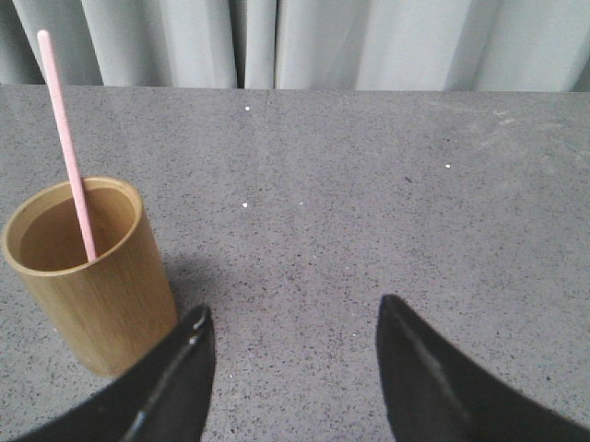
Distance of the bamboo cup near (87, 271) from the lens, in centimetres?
25.0
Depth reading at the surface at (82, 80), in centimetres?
66.5
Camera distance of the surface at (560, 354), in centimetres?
35.2
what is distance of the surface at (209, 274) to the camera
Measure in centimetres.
40.5
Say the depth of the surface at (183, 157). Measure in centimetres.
52.5
